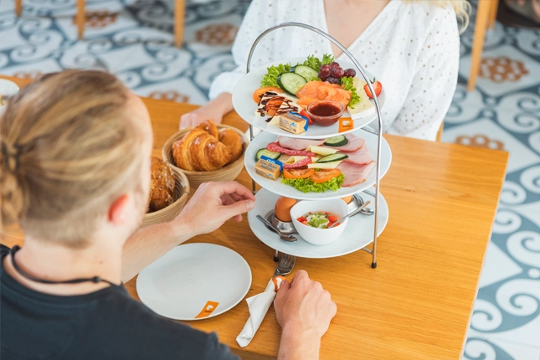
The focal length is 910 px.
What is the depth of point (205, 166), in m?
1.720
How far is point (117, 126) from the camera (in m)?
1.189
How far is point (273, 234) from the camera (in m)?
1.609
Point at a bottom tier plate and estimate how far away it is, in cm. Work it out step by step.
Location: (308, 250)
Edge pixels: (249, 225), (380, 234)
Size in pixels = √((380 − 249)² + (234 − 225)²) = 131 px
True size ≈ 23.0 cm
Distance = focal length × true size ÷ size in pixels = 910 × 23.0 ÷ 131 = 159.8 cm
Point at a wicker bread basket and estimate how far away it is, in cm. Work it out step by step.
Location: (210, 174)
Edge pixels: (162, 154), (243, 166)
Size in pixels = √((243 − 162)² + (166 − 154)²) = 82 px
True size ≈ 15.6 cm
Distance = focal length × true size ÷ size in pixels = 910 × 15.6 ÷ 82 = 173.1 cm
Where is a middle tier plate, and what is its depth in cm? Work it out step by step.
Location: (328, 193)
Edge pixels: (248, 170), (388, 167)
Size in pixels = √((388 − 248)² + (170 − 167)²) = 140 px
True size ≈ 24.1 cm
Distance = focal length × true size ÷ size in pixels = 910 × 24.1 ÷ 140 = 156.7 cm
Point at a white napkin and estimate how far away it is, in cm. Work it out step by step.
Location: (258, 311)
Edge pixels: (239, 345), (277, 276)
Size in pixels = √((277 − 239)² + (345 − 276)²) = 79 px
True size ≈ 12.8 cm
Distance = focal length × true size ÷ size in pixels = 910 × 12.8 ÷ 79 = 147.4 cm
